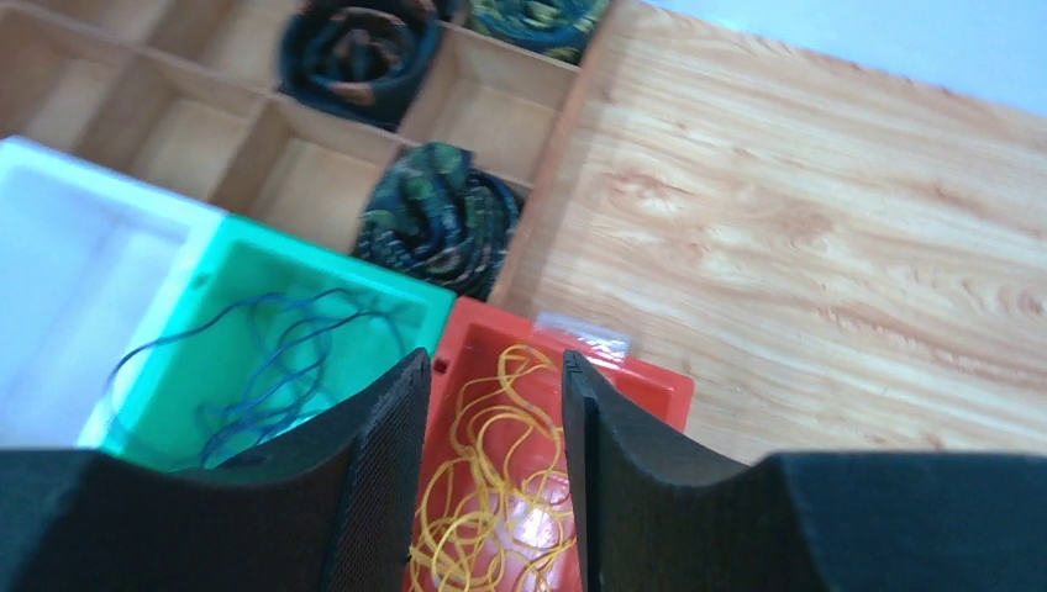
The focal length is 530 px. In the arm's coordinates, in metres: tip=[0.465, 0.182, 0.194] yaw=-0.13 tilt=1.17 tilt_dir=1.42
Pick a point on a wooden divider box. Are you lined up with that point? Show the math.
Wooden divider box: at (140, 80)
Spot straight below the gripper: (494, 412)
Gap right in the image ≈ -0.221 m
Gap up in the image ≈ 0.194 m
Image right, in the arm's axes = (cos(yaw), sin(yaw)) = (cos(-0.13), sin(-0.13)) = (0.992, -0.130)
Image up, in the arm's axes = (-sin(yaw), cos(yaw)) = (0.130, 0.992)
Move = gap right × image right + gap up × image up = -0.221 × (0.992, -0.130) + 0.194 × (0.130, 0.992) = (-0.194, 0.221) m
Target = tip + move = (0.465, 0.182) + (-0.194, 0.221) = (0.271, 0.403) m
Distance to move = √((-0.194)² + 0.221²) = 0.294 m
Lined up (within 0.02 m)? 0.294 ≥ 0.02, so no
